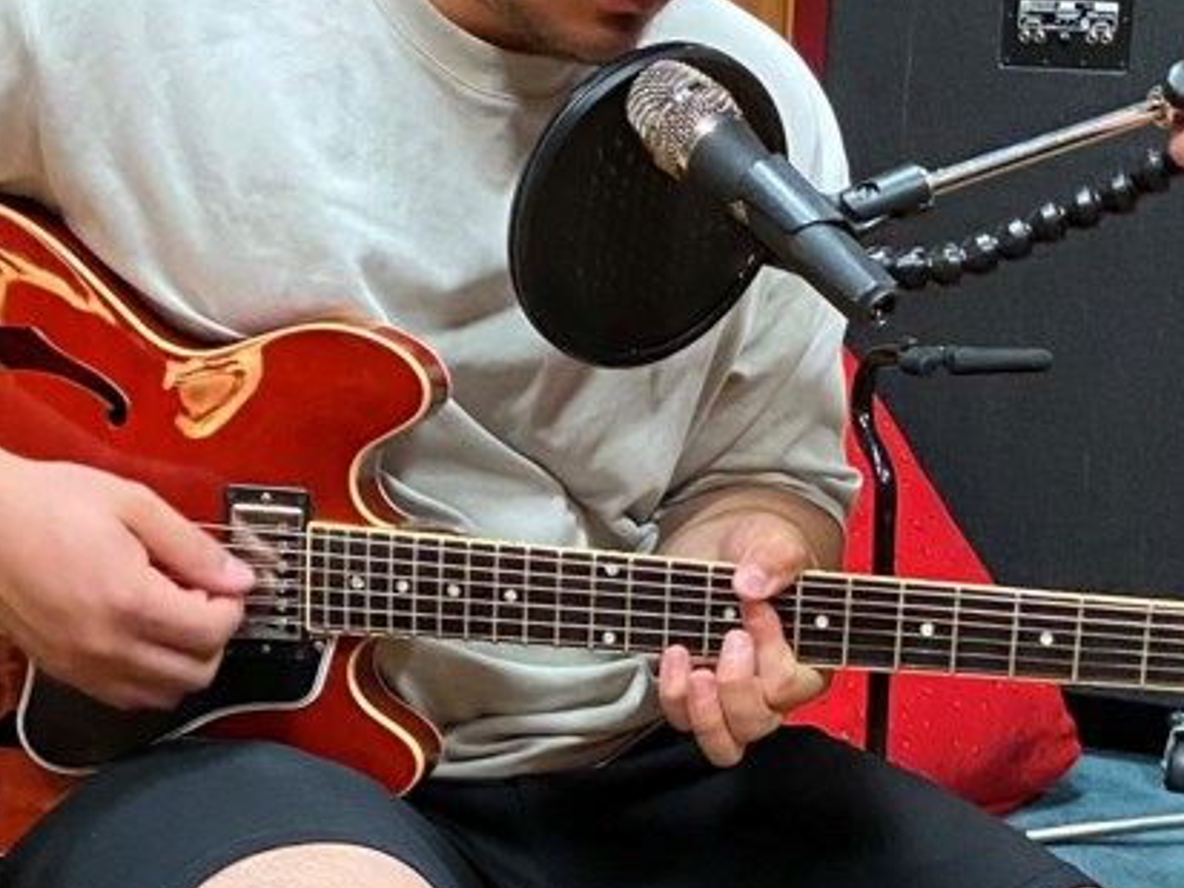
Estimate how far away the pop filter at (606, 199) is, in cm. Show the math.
Edges: (649, 45), (649, 366)
Physical span parallel to the image plane: about 19.9 cm
Span in the image = 366 - 45 = 321 px
Focal length: about 1980 px
Distance = focal length * physical span / span in the image = 1980 * 19.9 / 321 = 122.7 cm
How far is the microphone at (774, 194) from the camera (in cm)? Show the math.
Edges: (632, 84), (898, 295)
Physical span parallel to the image plane: about 18.0 cm
Span in the image = sqrt((898 - 632)^2 + (295 - 84)^2) = 340 px
Distance = focal length * physical span / span in the image = 1980 * 18.0 / 340 = 104.8 cm
